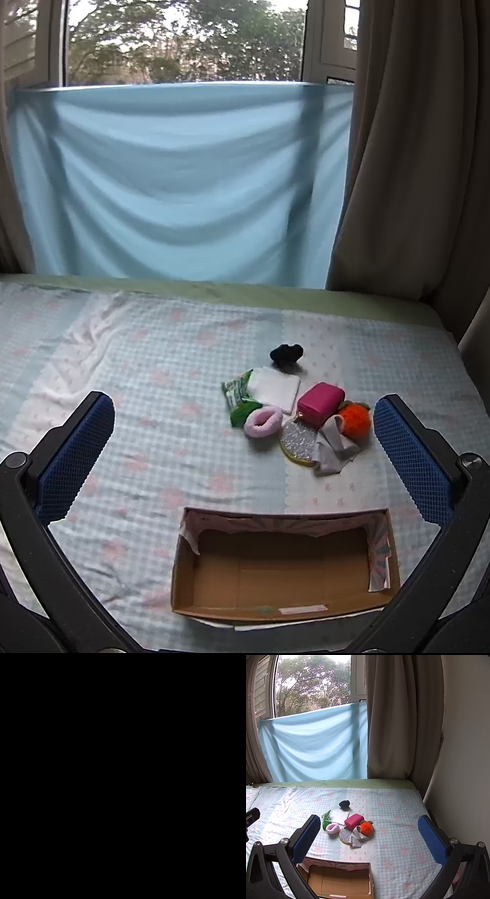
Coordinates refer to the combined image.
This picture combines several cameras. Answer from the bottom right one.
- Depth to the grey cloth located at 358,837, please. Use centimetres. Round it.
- 53 centimetres
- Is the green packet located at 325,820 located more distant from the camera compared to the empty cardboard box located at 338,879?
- Yes
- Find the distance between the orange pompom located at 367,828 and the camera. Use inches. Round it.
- 21 inches
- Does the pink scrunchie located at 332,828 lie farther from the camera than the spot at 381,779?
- No
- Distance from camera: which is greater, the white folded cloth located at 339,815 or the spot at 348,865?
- The white folded cloth located at 339,815
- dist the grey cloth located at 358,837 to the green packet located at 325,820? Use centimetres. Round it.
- 21 centimetres
